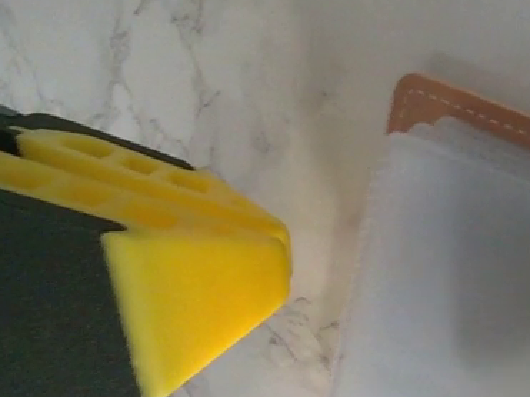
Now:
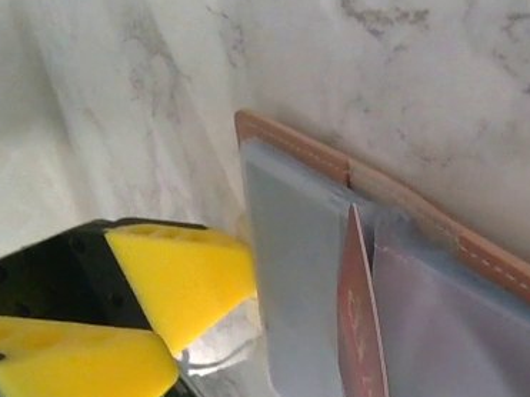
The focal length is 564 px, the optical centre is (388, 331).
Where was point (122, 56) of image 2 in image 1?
out of view
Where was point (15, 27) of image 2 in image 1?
out of view
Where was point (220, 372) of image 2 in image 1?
hidden
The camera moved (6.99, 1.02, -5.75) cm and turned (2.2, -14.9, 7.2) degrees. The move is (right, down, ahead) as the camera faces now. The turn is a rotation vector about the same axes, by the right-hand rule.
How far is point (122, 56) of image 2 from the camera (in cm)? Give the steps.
Same point in image 1: out of view, so can't triangulate
Depth ≈ 29.7 cm
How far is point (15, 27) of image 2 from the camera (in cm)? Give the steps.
Same point in image 1: out of view, so can't triangulate
Depth ≈ 60.4 cm
